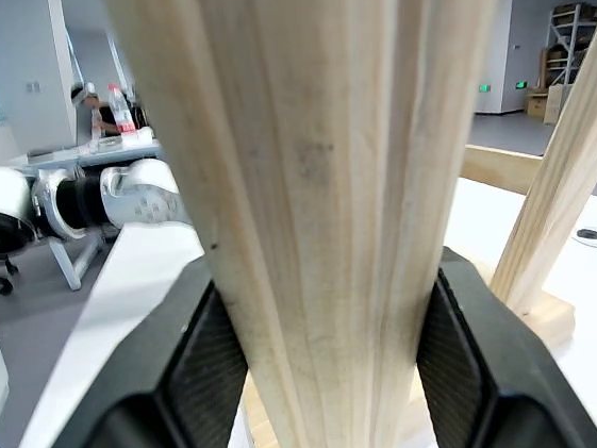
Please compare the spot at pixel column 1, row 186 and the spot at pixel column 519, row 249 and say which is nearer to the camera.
the spot at pixel column 519, row 249

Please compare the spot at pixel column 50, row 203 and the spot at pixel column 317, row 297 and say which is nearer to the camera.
the spot at pixel column 317, row 297

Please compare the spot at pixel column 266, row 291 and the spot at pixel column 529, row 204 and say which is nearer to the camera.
the spot at pixel column 266, row 291

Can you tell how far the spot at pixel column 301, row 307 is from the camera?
around 2.5 inches

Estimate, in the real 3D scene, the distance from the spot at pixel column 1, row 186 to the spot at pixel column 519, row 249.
around 18.7 inches

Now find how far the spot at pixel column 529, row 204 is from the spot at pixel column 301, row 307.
around 7.8 inches

